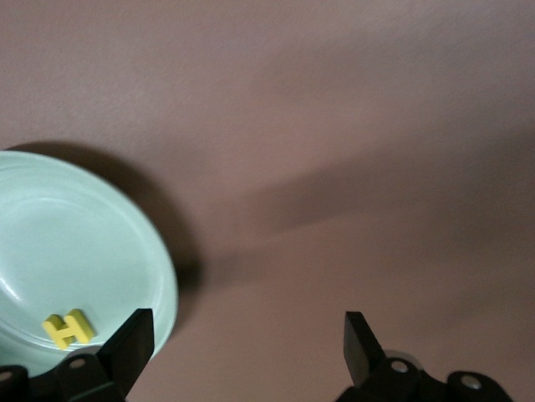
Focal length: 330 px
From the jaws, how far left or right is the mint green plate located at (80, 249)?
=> Left: 5.4in
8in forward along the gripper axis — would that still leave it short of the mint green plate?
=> No
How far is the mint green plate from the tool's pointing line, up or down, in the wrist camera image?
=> Up: 0.8in
